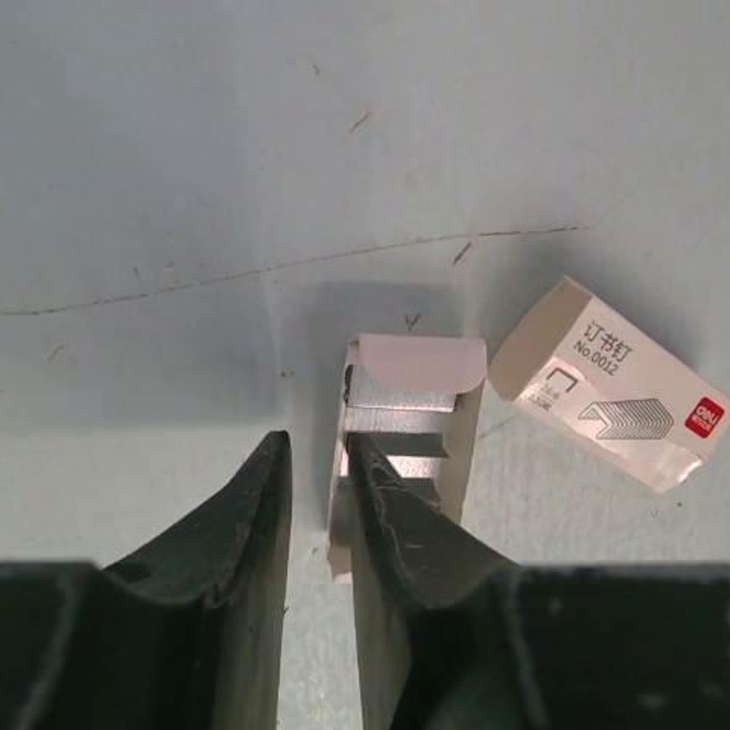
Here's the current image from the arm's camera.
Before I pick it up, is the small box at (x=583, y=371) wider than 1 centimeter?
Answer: Yes.
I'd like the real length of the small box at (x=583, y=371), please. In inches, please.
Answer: About 2.2 inches, I think.
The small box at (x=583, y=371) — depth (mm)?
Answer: Roughly 146 millimeters.
